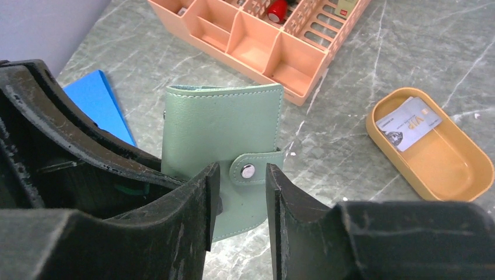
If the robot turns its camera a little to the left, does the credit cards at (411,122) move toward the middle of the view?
No

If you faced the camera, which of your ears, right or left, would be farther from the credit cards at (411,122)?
Right

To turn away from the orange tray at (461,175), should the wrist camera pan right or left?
Left

